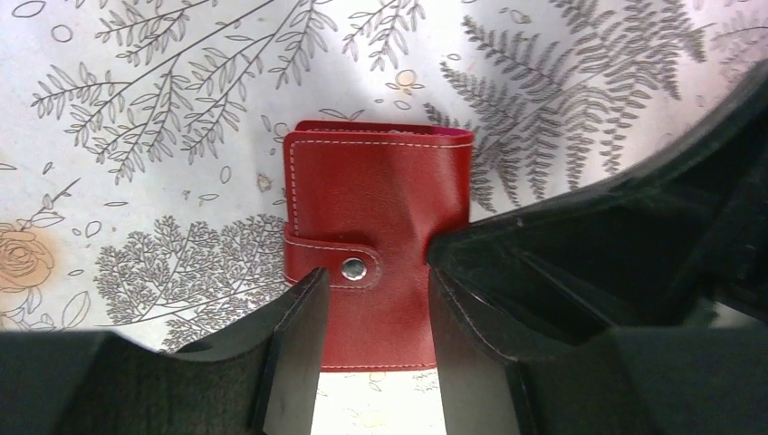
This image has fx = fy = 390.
Depth-wise, along the approach, the red cover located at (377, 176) lies in front of the fingers by 2.5 cm.
